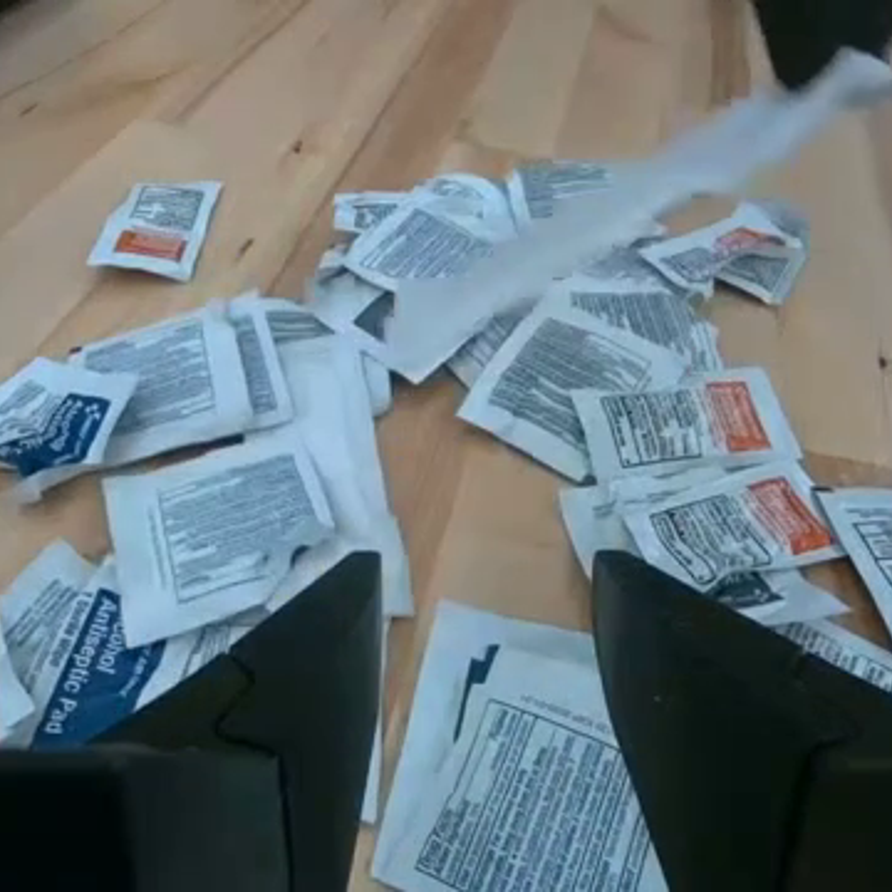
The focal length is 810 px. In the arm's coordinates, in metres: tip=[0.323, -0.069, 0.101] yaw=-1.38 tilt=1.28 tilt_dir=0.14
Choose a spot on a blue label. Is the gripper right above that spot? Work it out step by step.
Blue label: pixel (53, 447)
Going straight down, the gripper lands at: (430, 810)
Gap right in the image ≈ -0.095 m
Gap up in the image ≈ 0.086 m
Image right, in the arm's axes = (cos(yaw), sin(yaw)) = (cos(-1.38), sin(-1.38)) = (0.190, -0.982)
Image up, in the arm's axes = (-sin(yaw), cos(yaw)) = (0.982, 0.190)
Move = gap right × image right + gap up × image up = -0.095 × (0.190, -0.982) + 0.086 × (0.982, 0.190) = (0.066, 0.110) m
Goal = tip + move = (0.323, -0.069) + (0.066, 0.110) = (0.389, 0.041) m
Length of the move = √(0.066² + 0.110²) = 0.128 m
Lined up (within 0.02 m)? 0.128 ≥ 0.02, so no
